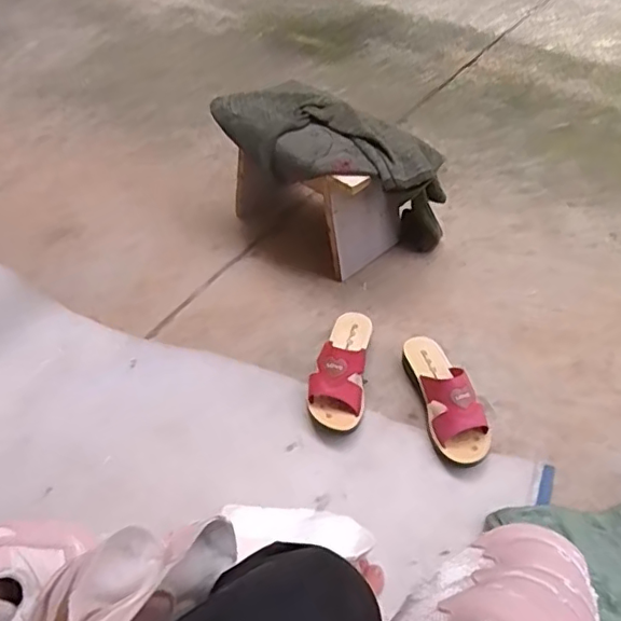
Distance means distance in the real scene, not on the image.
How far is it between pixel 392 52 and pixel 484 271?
0.926m

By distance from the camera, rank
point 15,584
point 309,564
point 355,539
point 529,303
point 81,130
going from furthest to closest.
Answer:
point 81,130 → point 529,303 → point 355,539 → point 15,584 → point 309,564

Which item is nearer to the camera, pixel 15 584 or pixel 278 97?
pixel 15 584

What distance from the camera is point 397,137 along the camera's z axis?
1017 millimetres

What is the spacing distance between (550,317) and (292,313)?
0.456 m

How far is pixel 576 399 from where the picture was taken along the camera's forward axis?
37.83 inches

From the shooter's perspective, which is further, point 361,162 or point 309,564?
point 361,162

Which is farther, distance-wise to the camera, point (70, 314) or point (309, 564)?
point (70, 314)

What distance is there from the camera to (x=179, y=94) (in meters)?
1.636

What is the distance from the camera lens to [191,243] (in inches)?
47.37

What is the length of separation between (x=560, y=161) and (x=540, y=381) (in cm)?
65.5

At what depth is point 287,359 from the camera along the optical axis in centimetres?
102.0

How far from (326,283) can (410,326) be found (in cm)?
17.5

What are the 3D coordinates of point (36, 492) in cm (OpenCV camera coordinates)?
(-39.1, 25.9, 86.7)

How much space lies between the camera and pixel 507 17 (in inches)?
75.74

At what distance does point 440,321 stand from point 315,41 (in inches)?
46.04

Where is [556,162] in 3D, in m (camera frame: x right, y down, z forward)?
(0.568, -0.342, 1.403)

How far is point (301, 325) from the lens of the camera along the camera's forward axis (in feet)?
3.489

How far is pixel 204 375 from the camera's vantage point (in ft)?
3.209

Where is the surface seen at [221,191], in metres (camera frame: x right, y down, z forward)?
(-0.193, -0.259, 1.324)

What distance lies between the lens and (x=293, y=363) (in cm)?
101.1

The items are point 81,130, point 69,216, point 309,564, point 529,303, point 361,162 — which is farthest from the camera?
point 81,130

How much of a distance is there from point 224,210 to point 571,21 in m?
1.406
